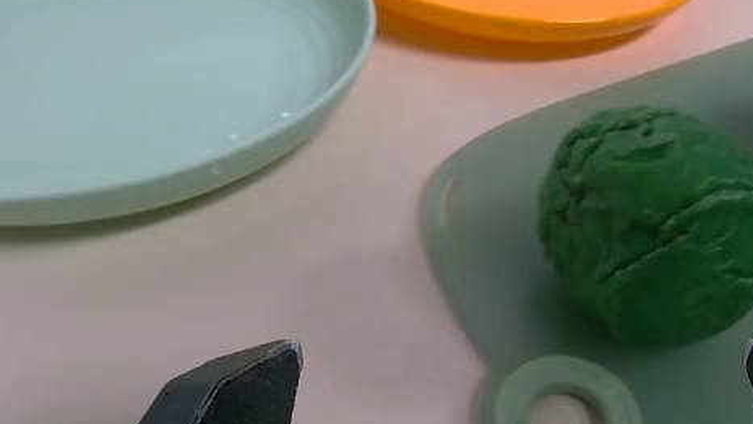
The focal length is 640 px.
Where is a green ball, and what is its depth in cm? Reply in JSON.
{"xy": [659, 221], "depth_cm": 13.5}
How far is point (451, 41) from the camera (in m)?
0.268
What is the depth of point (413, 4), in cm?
24.8
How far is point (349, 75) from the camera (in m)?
0.208
